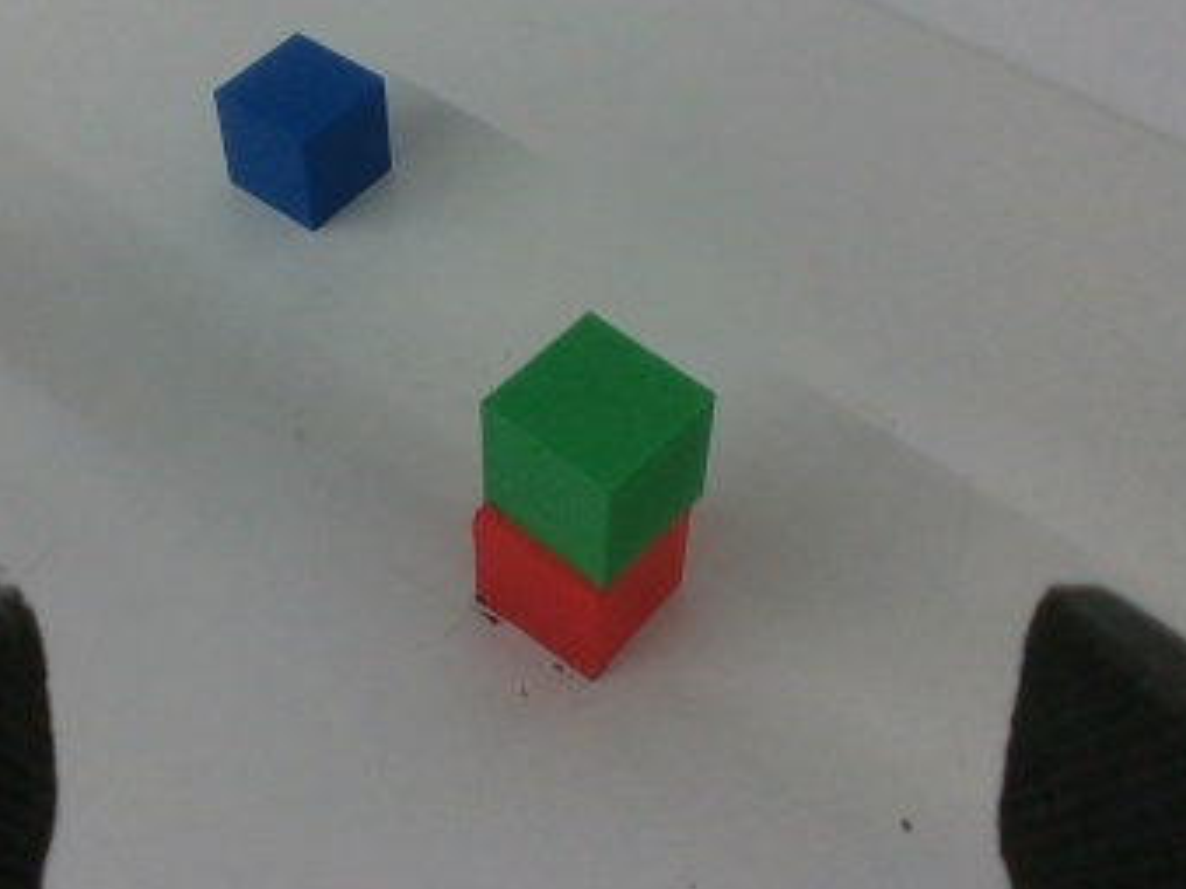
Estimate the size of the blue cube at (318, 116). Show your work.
True size ~ 7.5 cm
Opposite edges: (236, 185), (368, 75)
Size in pixels = sqrt((368 - 236)**2 + (185 - 75)**2) = 172 px
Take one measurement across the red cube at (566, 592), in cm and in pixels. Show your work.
True size ~ 6.3 cm
Opposite edges: (478, 589), (667, 596)
Size in pixels = sqrt((667 - 478)**2 + (596 - 589)**2) = 189 px
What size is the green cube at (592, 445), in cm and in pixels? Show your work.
True size ~ 6.7 cm
Opposite edges: (527, 529), (661, 358)
Size in pixels = sqrt((661 - 527)**2 + (529 - 358)**2) = 217 px
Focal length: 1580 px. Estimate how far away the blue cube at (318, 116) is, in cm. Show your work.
Distance from the camera = focal length * true size / size in pixels = 1580 * 7.5 / 172 = 68.9 cm
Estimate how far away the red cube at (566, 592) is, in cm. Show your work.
Distance from the camera = focal length * true size / size in pixels = 1580 * 6.3 / 189 = 52.7 cm
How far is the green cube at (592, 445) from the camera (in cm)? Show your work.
Distance from the camera = focal length * true size / size in pixels = 1580 * 6.7 / 217 = 48.8 cm
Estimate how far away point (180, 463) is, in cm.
58.1
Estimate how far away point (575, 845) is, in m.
0.483
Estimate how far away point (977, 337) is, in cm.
60.9
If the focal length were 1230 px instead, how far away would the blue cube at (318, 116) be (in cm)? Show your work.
Distance from the camera = focal length * true size / size in pixels = 1230 * 7.5 / 172 = 53.6 cm
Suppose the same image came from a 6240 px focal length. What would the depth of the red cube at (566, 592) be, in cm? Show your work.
Distance from the camera = focal length * true size / size in pixels = 6240 * 6.3 / 189 = 208.0 cm
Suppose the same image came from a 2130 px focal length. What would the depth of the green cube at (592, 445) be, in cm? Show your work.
Distance from the camera = focal length * true size / size in pixels = 2130 * 6.7 / 217 = 65.8 cm
